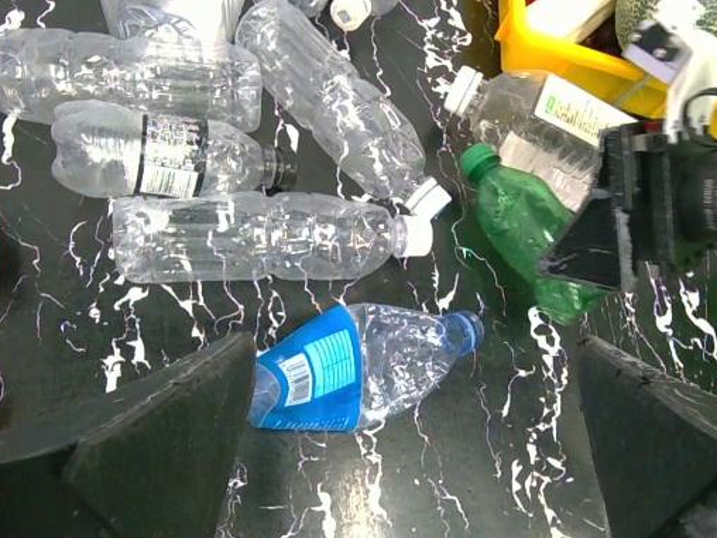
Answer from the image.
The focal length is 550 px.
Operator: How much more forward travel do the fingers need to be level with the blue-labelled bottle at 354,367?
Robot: 9.6 cm
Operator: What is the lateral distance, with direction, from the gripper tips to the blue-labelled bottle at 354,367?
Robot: left: 3.9 cm
